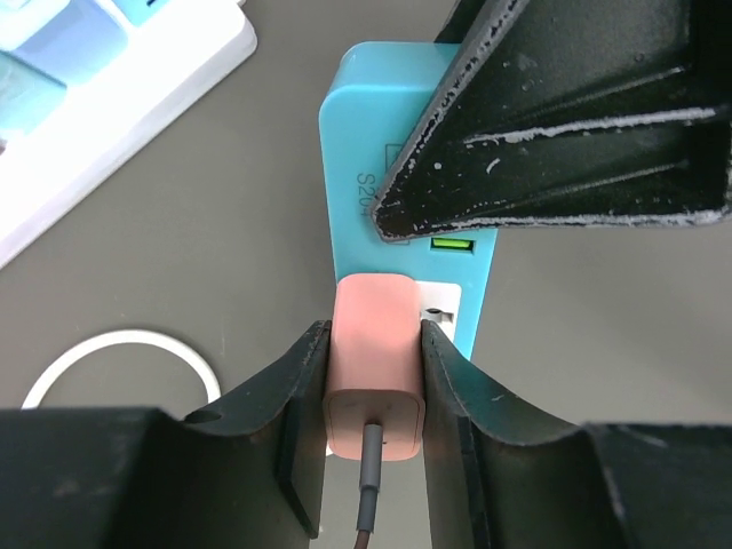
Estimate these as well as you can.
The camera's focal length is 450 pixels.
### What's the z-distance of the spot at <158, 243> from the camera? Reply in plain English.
Along the camera's viewing axis, the spot at <158, 243> is 25.7 centimeters out.

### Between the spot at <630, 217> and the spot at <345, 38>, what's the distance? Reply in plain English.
The spot at <630, 217> and the spot at <345, 38> are 20.8 centimeters apart.

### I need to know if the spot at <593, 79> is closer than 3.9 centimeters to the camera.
No

